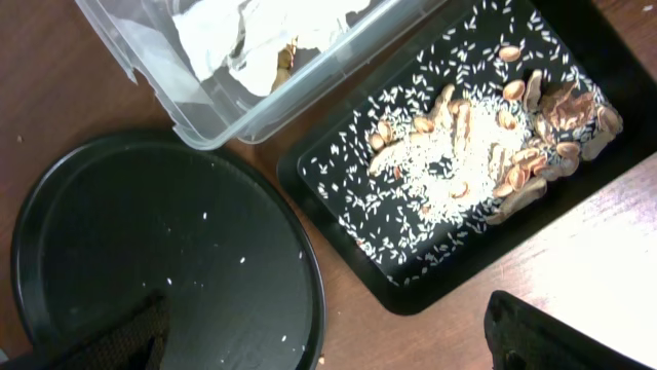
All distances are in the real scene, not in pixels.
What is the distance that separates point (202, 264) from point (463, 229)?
10.63 inches

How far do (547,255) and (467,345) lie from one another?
11.8 centimetres

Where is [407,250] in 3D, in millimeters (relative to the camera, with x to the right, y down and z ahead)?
(79, 64, 325)

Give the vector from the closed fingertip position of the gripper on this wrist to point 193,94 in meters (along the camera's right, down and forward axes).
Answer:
(-0.111, -0.111, 0.185)

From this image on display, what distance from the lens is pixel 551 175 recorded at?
29.1 cm

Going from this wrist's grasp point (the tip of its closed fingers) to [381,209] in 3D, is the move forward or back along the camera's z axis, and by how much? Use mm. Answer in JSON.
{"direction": "forward", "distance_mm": 228}

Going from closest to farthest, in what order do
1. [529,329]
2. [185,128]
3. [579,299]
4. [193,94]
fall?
[529,329]
[185,128]
[193,94]
[579,299]

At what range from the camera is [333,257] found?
1.113 feet

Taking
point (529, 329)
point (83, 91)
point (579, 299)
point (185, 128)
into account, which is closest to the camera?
point (529, 329)

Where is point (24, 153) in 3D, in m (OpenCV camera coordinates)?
(-0.344, -0.035, 0.376)

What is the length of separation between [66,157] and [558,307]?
1.690 ft

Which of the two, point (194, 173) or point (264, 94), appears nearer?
point (264, 94)

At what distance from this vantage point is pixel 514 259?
1.023ft

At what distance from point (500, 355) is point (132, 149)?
1.216 ft

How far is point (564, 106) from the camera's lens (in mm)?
268

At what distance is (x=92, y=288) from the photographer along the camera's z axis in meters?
0.38

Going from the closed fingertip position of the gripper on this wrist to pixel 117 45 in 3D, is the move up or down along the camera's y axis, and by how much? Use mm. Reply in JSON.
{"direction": "up", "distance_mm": 132}

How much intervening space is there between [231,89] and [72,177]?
0.21 m

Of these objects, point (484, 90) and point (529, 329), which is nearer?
point (529, 329)

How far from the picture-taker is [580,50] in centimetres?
27.4

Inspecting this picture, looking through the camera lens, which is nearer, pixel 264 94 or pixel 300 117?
pixel 264 94

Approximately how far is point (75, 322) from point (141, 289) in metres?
0.10

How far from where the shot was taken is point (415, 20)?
11.54 inches

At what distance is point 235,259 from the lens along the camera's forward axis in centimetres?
35.1

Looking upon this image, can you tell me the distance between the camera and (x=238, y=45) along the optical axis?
285mm

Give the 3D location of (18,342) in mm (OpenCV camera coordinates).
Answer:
(-387, 200, 418)

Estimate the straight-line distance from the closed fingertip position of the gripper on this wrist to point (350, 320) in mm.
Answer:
275
